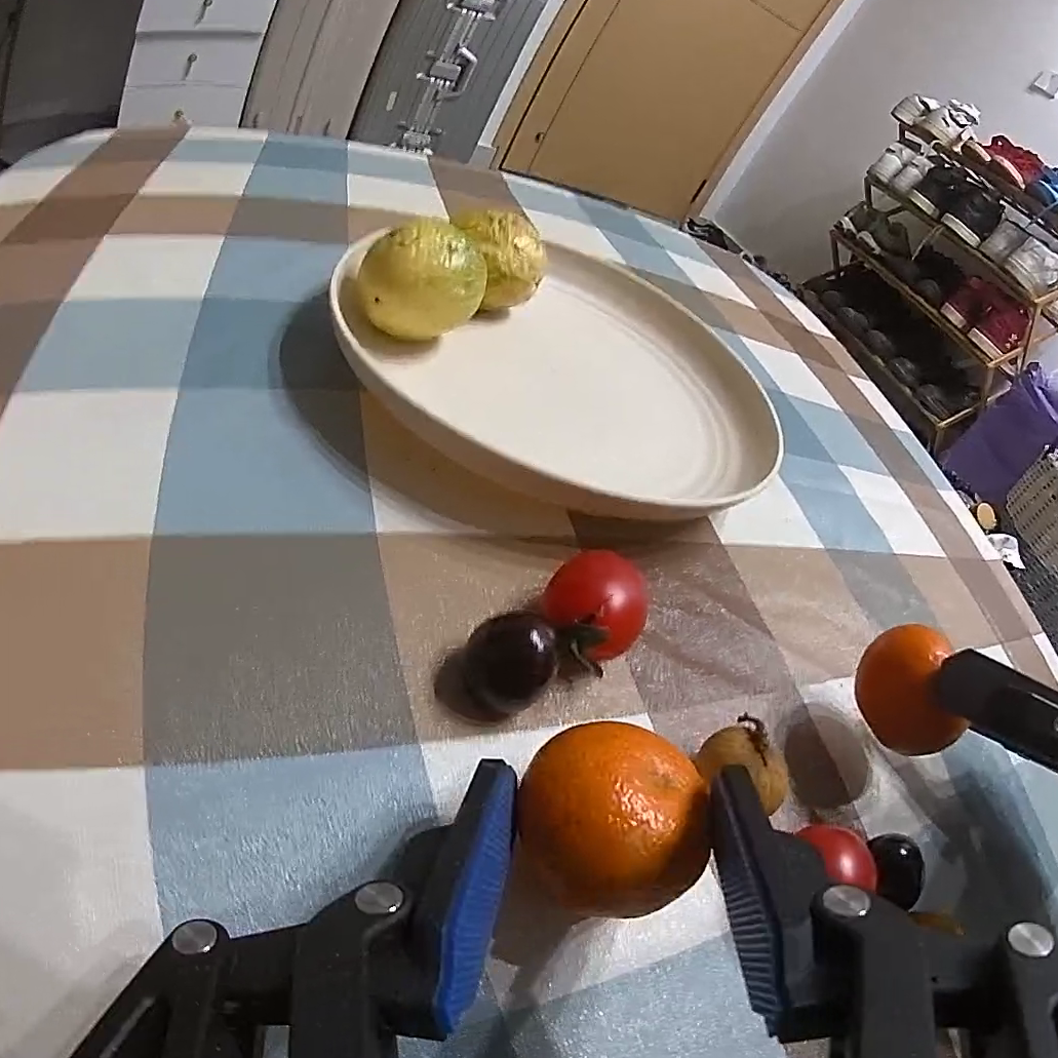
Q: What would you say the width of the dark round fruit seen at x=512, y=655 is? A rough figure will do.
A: 2 cm
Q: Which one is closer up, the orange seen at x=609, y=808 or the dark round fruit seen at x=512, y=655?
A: The closer one is the orange.
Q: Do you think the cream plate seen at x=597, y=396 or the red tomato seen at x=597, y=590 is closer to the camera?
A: The red tomato is in front.
